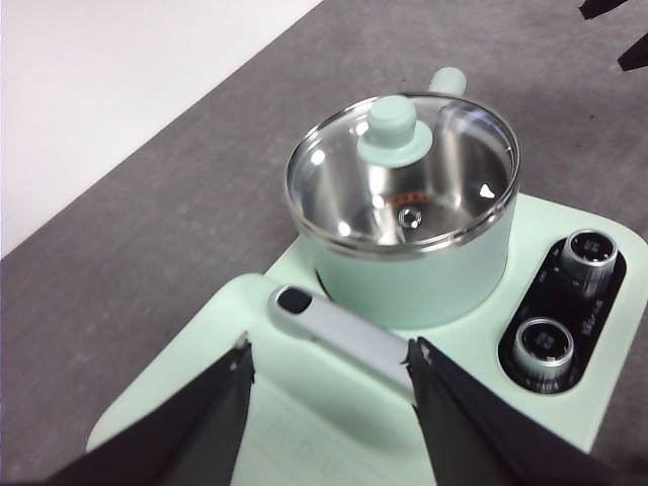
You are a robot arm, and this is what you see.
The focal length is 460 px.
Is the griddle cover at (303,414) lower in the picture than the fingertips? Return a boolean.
True.
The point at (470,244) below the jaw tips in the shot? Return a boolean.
False.
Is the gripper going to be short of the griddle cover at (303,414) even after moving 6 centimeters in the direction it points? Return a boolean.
true
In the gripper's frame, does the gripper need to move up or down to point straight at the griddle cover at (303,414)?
Go down.
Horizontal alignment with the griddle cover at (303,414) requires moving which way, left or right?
Left, judging by the image.
